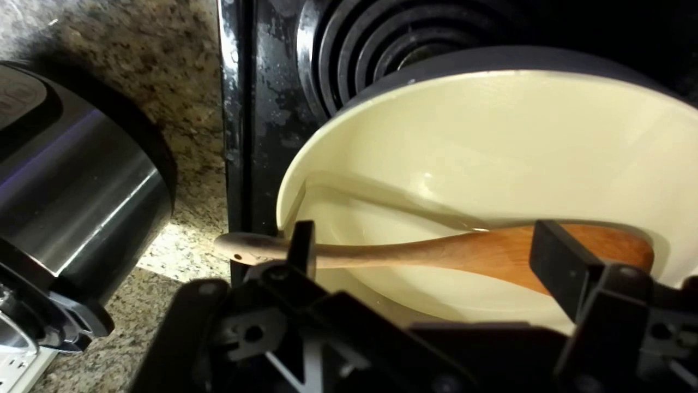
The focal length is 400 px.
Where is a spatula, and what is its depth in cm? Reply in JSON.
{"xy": [480, 251], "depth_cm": 28.5}
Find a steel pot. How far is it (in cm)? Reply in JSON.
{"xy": [103, 179], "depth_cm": 35.6}
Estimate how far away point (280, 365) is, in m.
0.111
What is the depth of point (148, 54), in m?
0.360
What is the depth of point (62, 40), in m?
0.373
